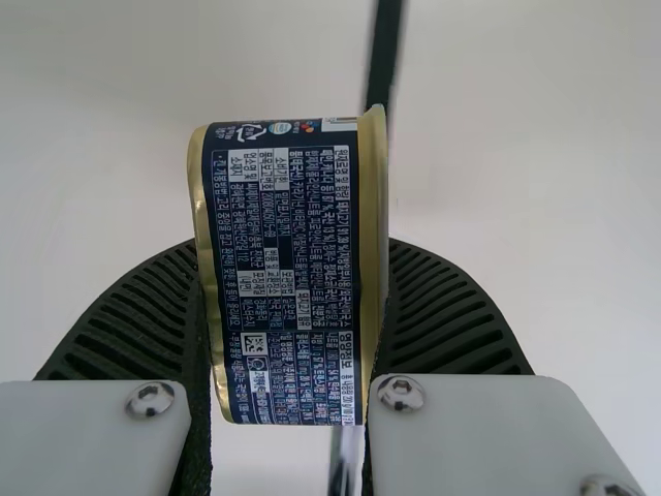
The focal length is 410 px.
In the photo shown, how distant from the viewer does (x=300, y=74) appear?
0.251 m

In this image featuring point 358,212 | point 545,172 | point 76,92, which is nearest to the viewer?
point 358,212

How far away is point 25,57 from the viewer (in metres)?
0.241

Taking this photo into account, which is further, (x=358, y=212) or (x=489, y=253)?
(x=489, y=253)

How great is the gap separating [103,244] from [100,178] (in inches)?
1.62

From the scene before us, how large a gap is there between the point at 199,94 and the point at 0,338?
0.198 meters

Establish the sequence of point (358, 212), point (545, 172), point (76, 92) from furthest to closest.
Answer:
point (545, 172) → point (76, 92) → point (358, 212)

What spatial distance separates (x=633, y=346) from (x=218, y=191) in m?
0.313

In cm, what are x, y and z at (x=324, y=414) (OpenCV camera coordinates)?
(-0.2, 4.5, 11.0)

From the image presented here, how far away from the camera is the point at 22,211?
24.8cm

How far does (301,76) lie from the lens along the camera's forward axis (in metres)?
0.251

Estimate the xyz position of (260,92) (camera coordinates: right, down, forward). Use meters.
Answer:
(-0.044, -0.096, 0.251)

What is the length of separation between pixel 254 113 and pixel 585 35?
22.0 cm

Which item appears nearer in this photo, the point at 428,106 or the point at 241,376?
the point at 241,376

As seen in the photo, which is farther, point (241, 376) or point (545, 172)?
point (545, 172)

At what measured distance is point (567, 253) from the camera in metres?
0.271

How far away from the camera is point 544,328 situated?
0.903 ft

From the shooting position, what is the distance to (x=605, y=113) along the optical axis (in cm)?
26.6

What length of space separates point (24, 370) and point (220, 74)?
225 mm

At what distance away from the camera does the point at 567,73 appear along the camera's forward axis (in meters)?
0.262

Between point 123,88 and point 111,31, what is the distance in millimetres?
34

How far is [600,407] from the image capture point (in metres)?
0.285

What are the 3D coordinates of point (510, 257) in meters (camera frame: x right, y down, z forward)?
(0.119, 0.007, 0.268)
